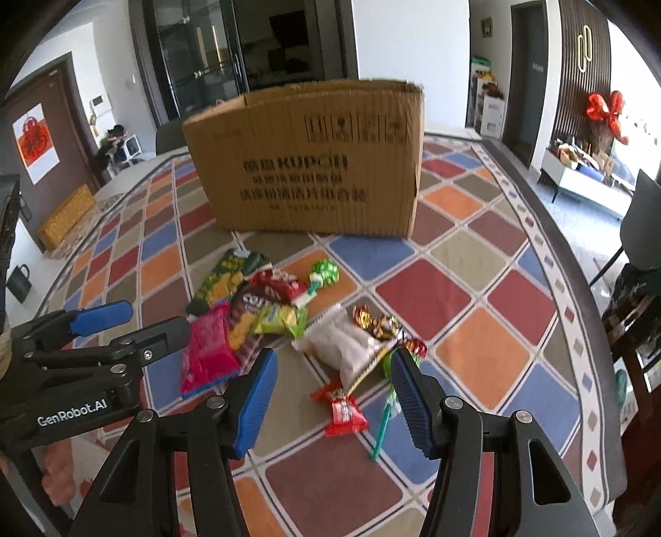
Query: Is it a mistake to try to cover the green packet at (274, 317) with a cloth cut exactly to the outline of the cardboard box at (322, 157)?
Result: No
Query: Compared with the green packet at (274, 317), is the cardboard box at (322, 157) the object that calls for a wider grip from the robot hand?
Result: Yes
